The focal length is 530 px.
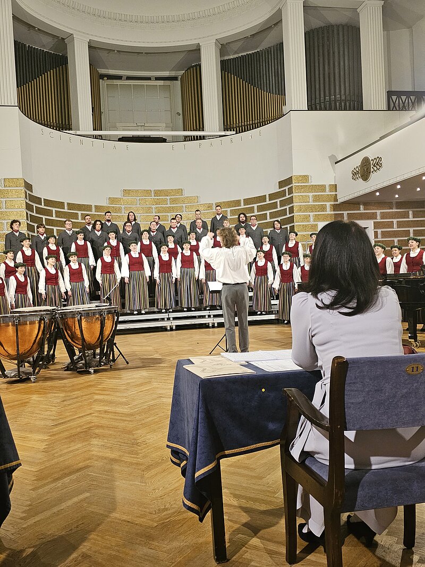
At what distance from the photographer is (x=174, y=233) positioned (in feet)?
36.5

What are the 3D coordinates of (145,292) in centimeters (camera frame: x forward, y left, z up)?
(991, 124, -17)

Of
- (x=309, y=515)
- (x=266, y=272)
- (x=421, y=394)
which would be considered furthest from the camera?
(x=266, y=272)

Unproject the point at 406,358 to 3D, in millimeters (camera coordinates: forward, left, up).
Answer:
(1351, -492, -190)

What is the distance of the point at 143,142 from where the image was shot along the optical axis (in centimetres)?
1363

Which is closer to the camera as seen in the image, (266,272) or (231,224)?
(266,272)

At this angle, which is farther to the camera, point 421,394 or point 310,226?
point 310,226

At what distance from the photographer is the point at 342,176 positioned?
12102 mm

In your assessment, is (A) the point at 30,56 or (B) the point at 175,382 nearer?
(B) the point at 175,382

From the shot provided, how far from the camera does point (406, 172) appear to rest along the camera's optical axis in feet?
31.1

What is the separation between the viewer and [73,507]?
2.26 m

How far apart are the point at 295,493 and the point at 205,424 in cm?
37

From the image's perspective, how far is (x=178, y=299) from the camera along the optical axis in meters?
10.3

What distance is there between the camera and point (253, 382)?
178 cm

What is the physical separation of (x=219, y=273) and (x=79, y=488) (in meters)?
3.07

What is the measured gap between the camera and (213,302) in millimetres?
10148

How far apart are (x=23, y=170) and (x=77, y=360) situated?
22.2 feet

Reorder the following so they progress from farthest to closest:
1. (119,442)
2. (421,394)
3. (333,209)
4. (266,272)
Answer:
(333,209)
(266,272)
(119,442)
(421,394)

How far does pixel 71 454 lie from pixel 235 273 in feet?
9.03

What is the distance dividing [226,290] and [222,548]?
3655 millimetres

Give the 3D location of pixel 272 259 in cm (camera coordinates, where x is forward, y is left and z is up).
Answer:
(1083, -122, 49)

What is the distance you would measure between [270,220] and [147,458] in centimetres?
1078

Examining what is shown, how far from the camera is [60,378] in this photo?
5.31 metres
